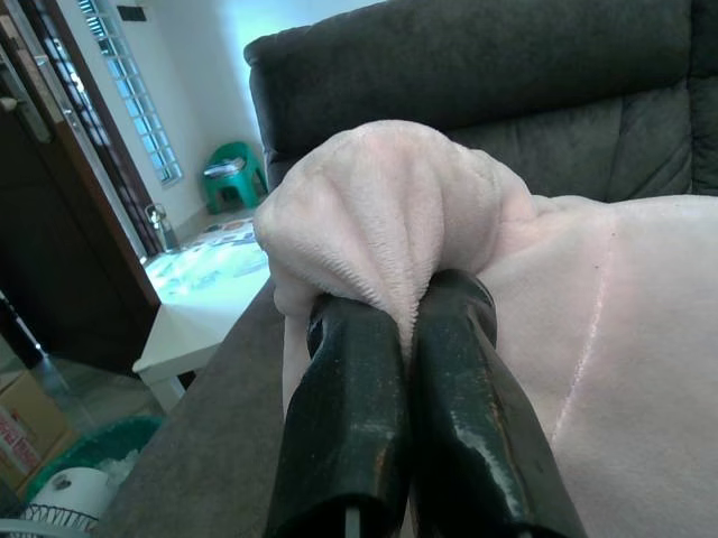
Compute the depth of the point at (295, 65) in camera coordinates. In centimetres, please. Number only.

75.2

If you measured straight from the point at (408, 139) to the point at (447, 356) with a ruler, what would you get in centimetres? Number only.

5.1

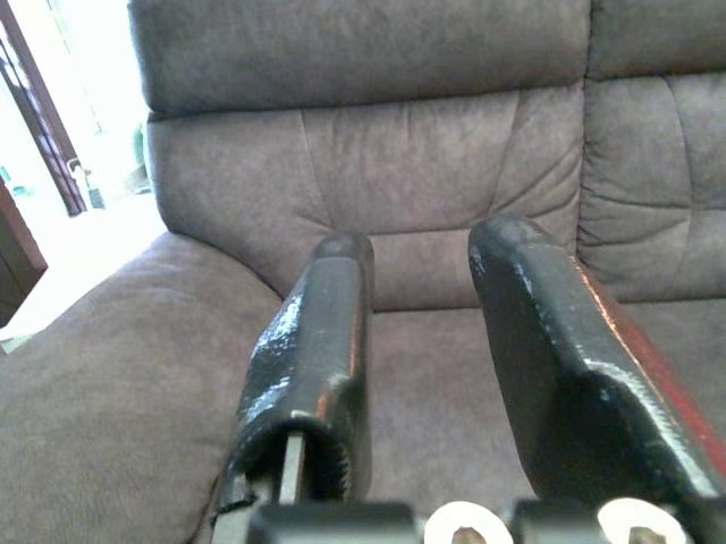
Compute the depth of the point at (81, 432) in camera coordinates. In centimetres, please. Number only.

40.7

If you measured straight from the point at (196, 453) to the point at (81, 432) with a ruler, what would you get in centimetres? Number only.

10.7

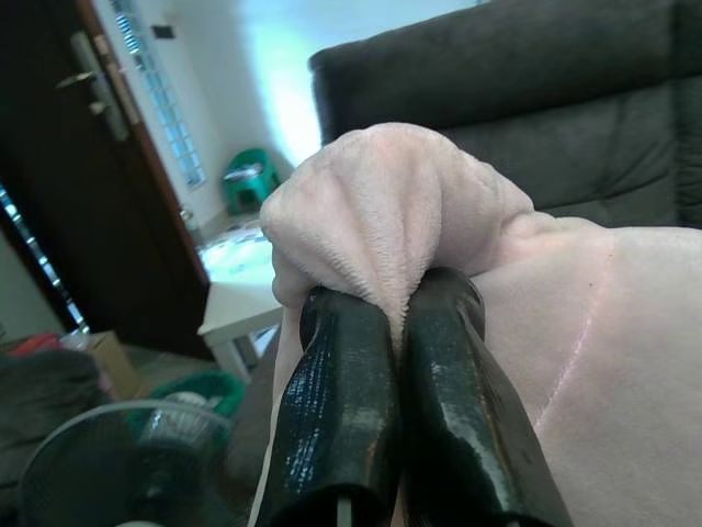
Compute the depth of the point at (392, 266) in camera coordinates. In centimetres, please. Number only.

8.0

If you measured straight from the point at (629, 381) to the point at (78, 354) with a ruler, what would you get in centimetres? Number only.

95.6

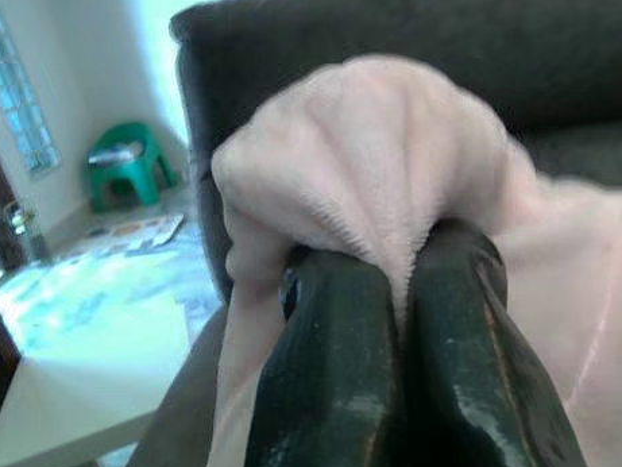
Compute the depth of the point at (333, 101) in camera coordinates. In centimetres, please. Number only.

9.5

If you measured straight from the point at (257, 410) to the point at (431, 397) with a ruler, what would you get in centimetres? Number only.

2.0

